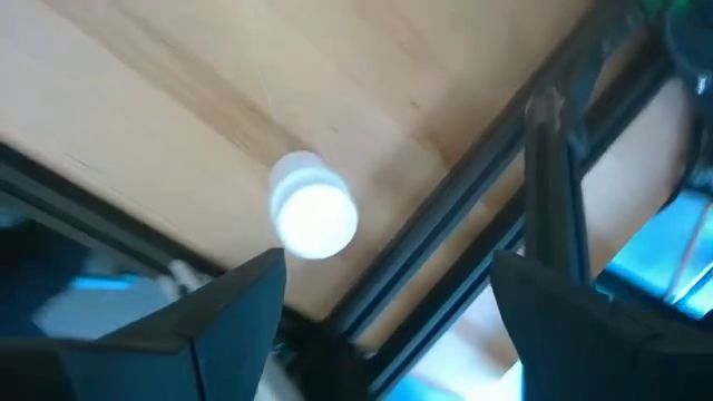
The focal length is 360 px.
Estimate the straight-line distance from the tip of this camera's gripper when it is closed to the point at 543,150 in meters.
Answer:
0.111

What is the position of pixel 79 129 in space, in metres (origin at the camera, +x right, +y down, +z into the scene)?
(-0.145, -0.037, 0.187)

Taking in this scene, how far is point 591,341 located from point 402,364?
24.4 centimetres

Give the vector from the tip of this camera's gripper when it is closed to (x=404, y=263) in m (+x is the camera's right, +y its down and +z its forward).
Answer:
(0.025, 0.026, 0.137)

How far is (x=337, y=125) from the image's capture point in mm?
220

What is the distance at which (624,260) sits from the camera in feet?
1.090

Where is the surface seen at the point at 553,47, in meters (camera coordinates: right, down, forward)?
(0.134, -0.102, 0.237)

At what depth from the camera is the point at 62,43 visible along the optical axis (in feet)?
0.574

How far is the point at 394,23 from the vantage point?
20.9cm

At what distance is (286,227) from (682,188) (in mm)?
353

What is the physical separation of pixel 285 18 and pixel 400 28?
0.067 m

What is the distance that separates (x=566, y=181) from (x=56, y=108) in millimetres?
251

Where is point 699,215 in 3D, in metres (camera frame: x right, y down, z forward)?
(0.320, 0.015, 0.327)

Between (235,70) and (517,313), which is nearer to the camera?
(517,313)

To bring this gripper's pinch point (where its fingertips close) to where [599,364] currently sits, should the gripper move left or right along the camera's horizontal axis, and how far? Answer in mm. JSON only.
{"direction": "right", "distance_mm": 33}

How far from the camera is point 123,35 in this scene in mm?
179

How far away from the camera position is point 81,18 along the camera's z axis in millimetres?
173

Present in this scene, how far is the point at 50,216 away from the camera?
7.42 inches

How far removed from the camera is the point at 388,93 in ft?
0.727

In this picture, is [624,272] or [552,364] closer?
[552,364]

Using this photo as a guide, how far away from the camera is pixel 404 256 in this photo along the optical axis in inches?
9.63

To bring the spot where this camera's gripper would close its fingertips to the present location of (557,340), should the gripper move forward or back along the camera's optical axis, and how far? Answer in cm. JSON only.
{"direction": "back", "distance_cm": 3.5}

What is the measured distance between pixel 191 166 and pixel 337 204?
3.79 inches

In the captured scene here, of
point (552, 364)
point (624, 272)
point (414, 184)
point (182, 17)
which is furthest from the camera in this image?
point (624, 272)

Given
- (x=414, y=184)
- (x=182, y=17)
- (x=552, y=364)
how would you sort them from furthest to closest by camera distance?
(x=414, y=184) > (x=182, y=17) > (x=552, y=364)

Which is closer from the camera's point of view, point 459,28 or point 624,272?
point 459,28

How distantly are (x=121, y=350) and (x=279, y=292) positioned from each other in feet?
0.189
